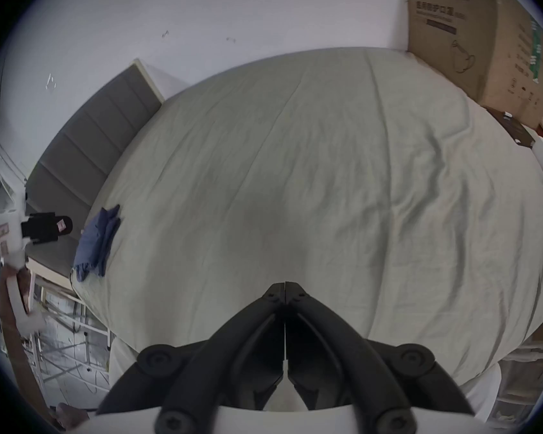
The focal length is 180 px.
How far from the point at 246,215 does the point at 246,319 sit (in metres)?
0.198

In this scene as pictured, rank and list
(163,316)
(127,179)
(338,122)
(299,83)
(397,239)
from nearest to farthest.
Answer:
(397,239) < (163,316) < (338,122) < (299,83) < (127,179)

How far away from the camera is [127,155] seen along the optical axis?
61.6 centimetres

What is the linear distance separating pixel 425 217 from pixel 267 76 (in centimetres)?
64.3

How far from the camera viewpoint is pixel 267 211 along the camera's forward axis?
0.825 feet

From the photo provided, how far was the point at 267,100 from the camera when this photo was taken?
0.413 metres

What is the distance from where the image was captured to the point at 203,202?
11.75 inches

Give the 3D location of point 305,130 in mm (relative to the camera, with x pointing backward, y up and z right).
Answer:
(-312, 163, 62)

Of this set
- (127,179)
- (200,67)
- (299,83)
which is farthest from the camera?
(200,67)

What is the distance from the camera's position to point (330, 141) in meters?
0.279

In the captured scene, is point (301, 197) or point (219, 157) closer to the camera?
point (301, 197)

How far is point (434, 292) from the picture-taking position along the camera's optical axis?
0.137 m

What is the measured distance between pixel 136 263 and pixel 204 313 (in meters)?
0.193

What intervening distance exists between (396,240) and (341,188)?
100mm

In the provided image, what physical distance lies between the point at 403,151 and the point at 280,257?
25.3 cm

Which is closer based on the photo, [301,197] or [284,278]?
[284,278]

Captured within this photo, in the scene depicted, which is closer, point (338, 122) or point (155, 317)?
point (155, 317)

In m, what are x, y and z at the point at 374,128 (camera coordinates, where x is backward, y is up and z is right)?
(-0.268, 0.160, 0.184)

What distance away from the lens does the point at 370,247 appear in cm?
18.7

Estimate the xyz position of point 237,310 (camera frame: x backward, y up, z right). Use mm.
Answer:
(-199, -111, -42)

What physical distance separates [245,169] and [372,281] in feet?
0.835

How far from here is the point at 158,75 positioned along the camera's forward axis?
0.764 metres

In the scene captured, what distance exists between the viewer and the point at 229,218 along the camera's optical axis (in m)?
0.266
